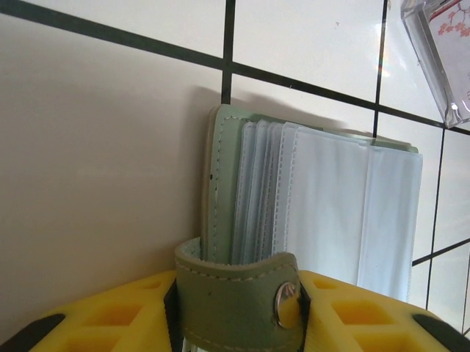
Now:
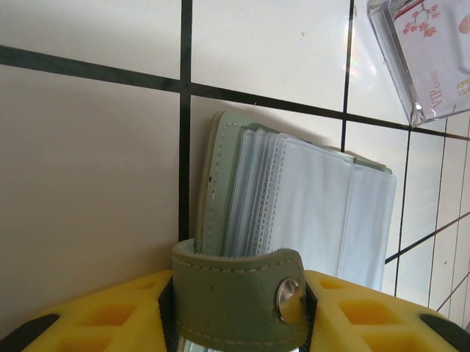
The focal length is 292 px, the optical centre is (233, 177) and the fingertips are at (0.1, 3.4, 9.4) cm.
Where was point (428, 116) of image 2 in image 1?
[465, 117]
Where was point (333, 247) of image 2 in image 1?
[353, 235]
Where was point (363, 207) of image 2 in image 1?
[385, 191]
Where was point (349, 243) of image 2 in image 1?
[371, 229]
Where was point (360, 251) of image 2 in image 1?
[385, 238]
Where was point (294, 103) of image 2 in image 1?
[327, 90]
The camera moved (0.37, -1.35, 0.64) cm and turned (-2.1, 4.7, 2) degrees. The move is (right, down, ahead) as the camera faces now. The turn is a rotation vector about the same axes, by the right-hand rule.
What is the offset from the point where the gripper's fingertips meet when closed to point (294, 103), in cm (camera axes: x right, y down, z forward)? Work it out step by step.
Match in image 1: (327, 90)
Lens distortion: small
Without the rotation = (327, 90) rotated by (2.1, -4.7, -2) degrees = (299, 78)
Parallax in y = 78 - 103 = -25 px
Pixels from centre = 78 - 177 = -99 px
Depth = (focal length * move down - pixels from centre * move ahead) / parallax = (292 * (-1.35) - (-99) * 0.64) / (-25) = (-394.2 - (-63.36)) / (-25) = -330.84 / (-25) = 13.2 cm
Right of the camera = (x - centre x) * depth / focal length = (294 - 233) * 13.2 / 292 = 2.8 cm
Down from the camera = (y - centre y) * depth / focal length = (103 - 177) * 13.2 / 292 = -3.3 cm
Offset = (right, down, depth) - fingertips = (2.8, -3.3, 13.2) - (0.1, 3.4, 9.4) = (2.7, -6.7, 3.8) cm
Would closing now pinch that exact spot? no
